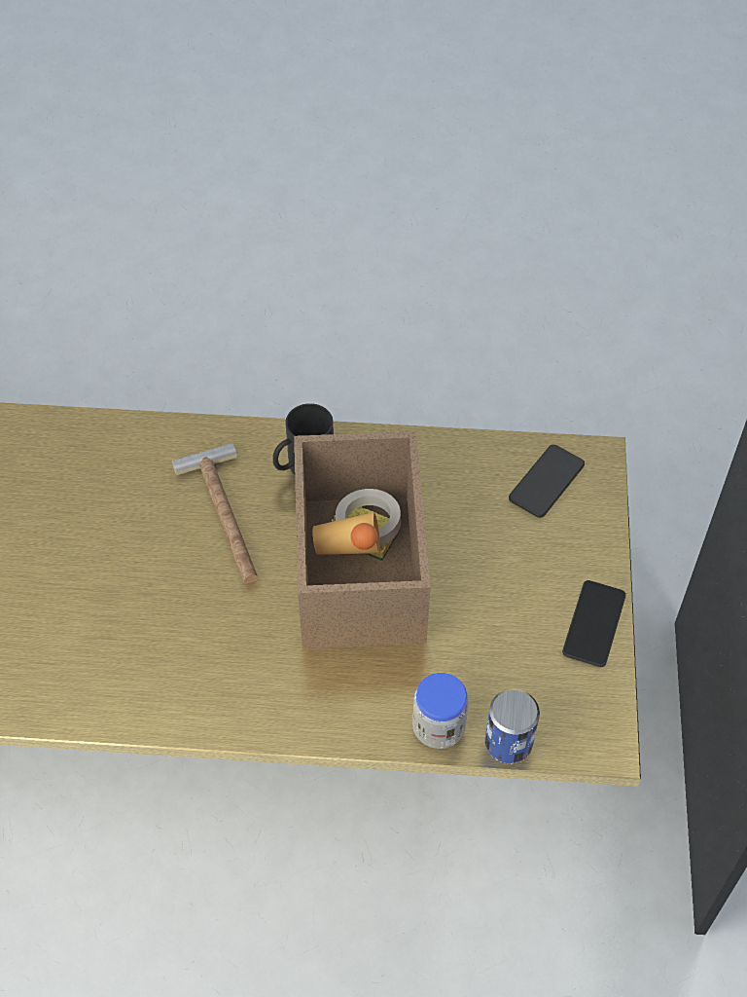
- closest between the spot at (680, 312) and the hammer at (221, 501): hammer at (221, 501)
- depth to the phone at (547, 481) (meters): 2.4
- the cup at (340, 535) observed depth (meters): 2.2
